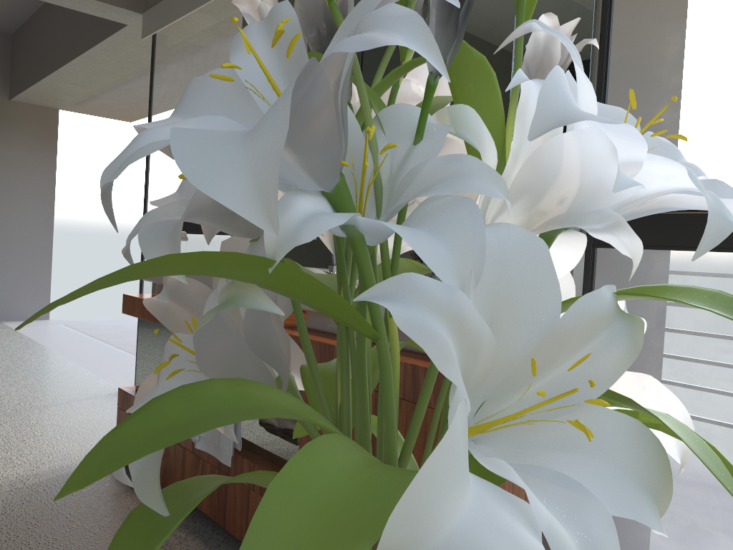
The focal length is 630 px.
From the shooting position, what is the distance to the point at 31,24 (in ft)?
19.7

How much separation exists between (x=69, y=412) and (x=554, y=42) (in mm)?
3493

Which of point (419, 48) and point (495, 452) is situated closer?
point (419, 48)

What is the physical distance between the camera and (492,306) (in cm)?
36

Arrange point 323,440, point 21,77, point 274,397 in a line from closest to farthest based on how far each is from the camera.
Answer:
1. point 323,440
2. point 274,397
3. point 21,77

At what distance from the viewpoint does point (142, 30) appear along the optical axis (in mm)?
3871

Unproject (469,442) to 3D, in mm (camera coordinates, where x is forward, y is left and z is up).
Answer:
(365, -59, -100)

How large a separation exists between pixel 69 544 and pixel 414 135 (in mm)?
2019

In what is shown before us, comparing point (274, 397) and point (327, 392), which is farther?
point (327, 392)

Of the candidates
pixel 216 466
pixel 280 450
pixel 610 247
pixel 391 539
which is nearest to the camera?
pixel 391 539

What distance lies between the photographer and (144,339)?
2.63m

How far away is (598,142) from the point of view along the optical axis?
0.36 m

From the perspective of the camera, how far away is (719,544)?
16.9ft

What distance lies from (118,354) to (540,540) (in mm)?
5367

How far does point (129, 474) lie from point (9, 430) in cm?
88

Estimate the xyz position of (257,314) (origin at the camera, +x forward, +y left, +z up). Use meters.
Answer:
(0.42, 0.07, -0.03)

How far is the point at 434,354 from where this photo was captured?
29cm

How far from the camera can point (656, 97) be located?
5686 mm

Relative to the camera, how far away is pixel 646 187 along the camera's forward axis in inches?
15.4

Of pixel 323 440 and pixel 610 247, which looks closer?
pixel 323 440

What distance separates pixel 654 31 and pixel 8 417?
5.71 metres

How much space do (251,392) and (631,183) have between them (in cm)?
24

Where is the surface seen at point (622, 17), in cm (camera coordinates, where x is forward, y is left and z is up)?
(560, -226, 221)
